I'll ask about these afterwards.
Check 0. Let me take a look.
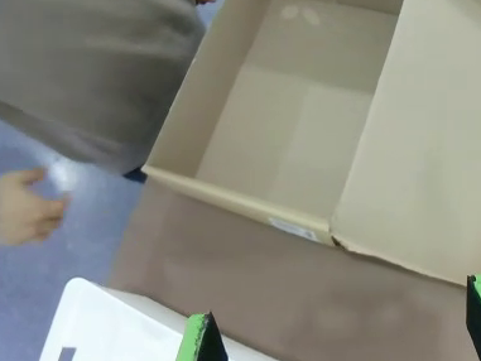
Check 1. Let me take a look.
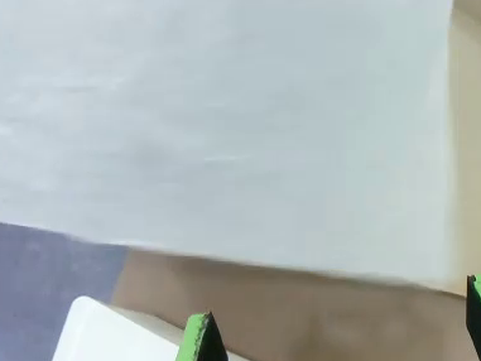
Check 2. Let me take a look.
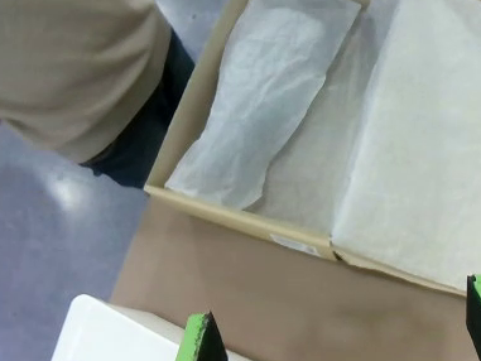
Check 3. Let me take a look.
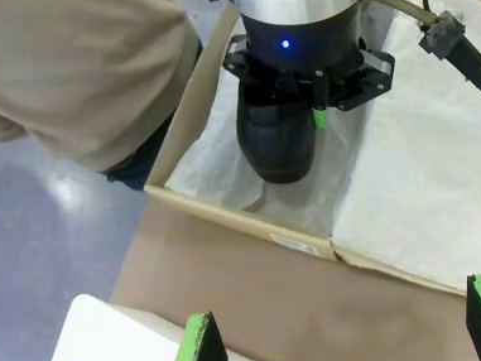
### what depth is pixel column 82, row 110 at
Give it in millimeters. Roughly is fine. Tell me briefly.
Depth: 649 mm.

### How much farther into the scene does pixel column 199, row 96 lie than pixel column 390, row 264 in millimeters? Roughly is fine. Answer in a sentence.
That's about 122 mm.

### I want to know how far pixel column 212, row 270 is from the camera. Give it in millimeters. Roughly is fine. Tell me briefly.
563 mm or so.

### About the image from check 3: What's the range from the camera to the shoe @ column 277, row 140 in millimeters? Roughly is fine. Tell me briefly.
Somewhere near 371 mm.

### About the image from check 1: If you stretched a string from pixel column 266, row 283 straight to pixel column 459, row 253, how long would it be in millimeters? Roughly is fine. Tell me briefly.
Roughly 225 mm.

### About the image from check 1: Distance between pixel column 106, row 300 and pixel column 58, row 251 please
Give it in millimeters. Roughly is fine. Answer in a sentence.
The distance is about 321 mm.

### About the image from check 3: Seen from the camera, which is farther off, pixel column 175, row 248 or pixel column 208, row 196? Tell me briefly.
Farther: pixel column 175, row 248

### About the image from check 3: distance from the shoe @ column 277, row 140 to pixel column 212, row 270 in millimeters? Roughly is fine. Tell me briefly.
approx 248 mm

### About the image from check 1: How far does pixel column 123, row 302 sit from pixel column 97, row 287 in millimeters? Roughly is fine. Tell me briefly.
~1199 mm

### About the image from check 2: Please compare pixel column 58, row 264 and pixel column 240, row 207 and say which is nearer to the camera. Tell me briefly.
Looks like pixel column 240, row 207.

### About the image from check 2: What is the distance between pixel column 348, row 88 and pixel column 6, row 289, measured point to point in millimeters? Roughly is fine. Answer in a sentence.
They're about 1840 mm apart.

